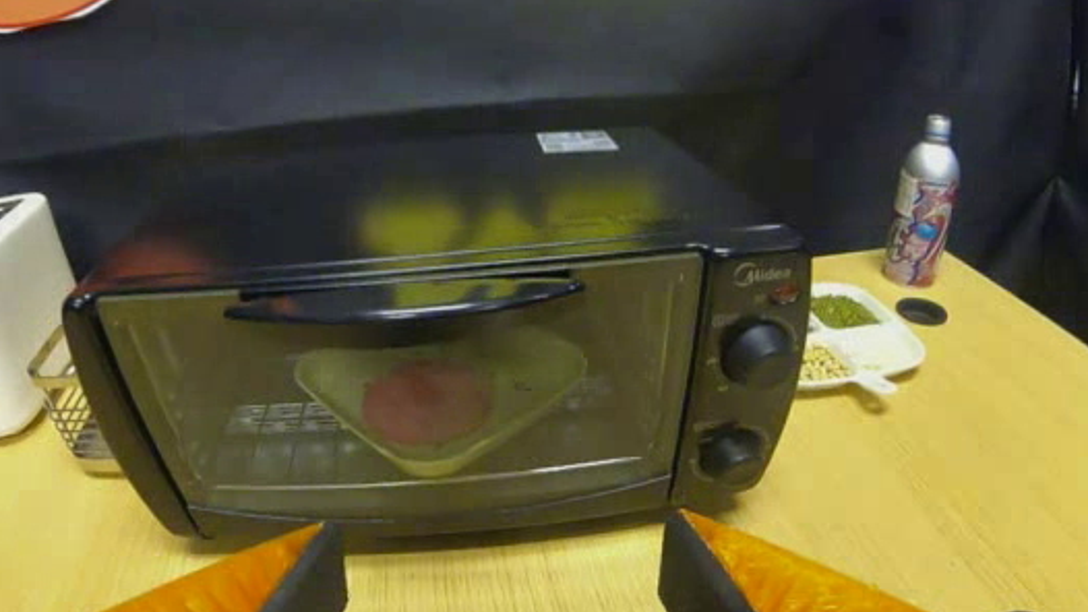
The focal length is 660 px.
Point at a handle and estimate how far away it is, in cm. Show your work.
Location: (317, 307)
Edge pixels: (224, 312), (571, 294)
Size in pixels = √((571 − 224)² + (312 − 294)²) = 347 px
Actual size ≈ 13.0 cm
Distance from the camera = focal length × actual size / size in pixels = 660 × 13.0 / 347 = 24.7 cm
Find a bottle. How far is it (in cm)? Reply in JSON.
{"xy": [923, 203], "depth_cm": 49.3}
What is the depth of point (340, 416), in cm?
26.7
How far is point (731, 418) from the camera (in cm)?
27.7
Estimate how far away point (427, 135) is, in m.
0.59
